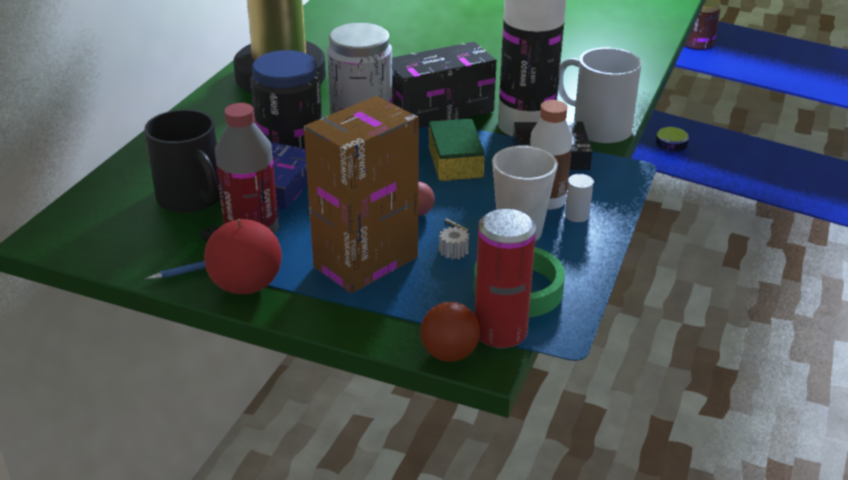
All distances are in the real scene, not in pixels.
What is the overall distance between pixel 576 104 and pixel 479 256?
45.5 cm

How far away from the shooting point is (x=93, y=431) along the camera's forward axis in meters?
1.546

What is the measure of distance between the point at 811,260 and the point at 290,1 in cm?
153.6

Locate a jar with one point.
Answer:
(358,65)

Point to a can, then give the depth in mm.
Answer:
(504, 277), 966 mm

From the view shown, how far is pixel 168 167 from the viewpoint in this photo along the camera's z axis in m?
1.180

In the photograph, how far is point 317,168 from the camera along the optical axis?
3.412ft

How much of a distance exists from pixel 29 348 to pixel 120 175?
0.276 meters

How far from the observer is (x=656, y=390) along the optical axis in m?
2.071

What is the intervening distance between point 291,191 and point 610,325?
1178 mm

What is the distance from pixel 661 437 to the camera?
1967 mm

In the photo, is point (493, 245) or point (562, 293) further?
point (562, 293)

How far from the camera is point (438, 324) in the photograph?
97.7 cm

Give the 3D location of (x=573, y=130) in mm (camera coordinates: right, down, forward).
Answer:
(189, -139, 1322)

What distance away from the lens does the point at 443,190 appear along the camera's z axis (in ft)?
4.117

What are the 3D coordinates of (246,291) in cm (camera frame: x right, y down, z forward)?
(-18.1, 5.3, 106.5)

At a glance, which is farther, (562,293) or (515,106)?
(515,106)

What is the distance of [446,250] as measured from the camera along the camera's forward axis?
3.731 ft

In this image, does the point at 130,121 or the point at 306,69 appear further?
the point at 130,121
